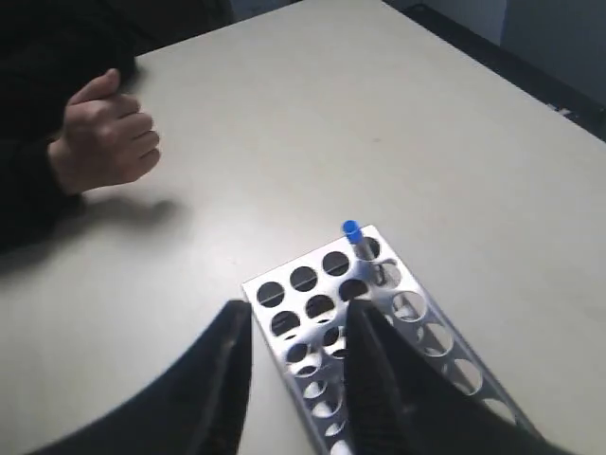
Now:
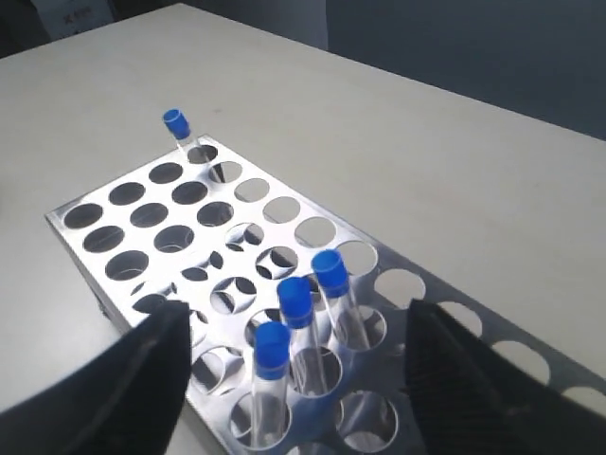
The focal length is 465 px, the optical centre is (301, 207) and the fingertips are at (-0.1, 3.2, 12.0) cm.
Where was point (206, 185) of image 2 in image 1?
[368, 286]
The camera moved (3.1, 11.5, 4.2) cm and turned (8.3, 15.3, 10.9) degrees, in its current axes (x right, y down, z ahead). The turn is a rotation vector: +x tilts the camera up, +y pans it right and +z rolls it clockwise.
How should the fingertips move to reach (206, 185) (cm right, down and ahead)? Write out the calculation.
In image 1: (368, 286)
Lens distortion: small
With the camera's turn undone = (368, 286) rotated by (-8.3, -15.3, -10.9) degrees = (265, 354)
Disparity in y = 354 - 185 = 169 px
Pixels from centre = 354 - 207 = 147 px
Depth = (focal length * move down - pixels from centre * move ahead) / disparity = (465 * 11.5 - 147 * 4.2) / 169 = (5347.5 - 617.4) / 169 = 4730.1 / 169 = 28.0 cm
Right of the camera = (x - centre x) * depth / focal length = (206 - 301) * 28.0 / 465 = -5.7 cm
Down from the camera = (y - centre y) * depth / focal length = (185 - 207) * 28.0 / 465 = -1.3 cm
From the fingertips = (right, down, depth) - fingertips = (-5.7, -1.3, 28.0) - (-0.1, 3.2, 12.0) = (-5.6, -4.5, 16.0) cm
Would the fingertips close on that exact spot? no
